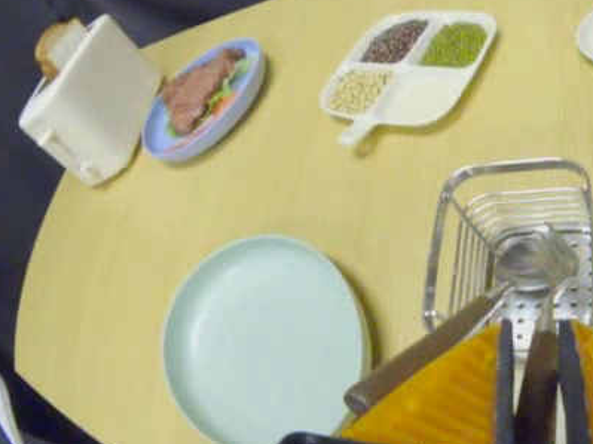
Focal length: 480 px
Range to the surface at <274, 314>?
368 mm or so.
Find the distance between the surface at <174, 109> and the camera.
I'd say 593 mm.
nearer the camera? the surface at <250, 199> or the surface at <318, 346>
The surface at <318, 346> is closest.
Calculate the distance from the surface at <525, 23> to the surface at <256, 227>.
I'd say 344 mm.
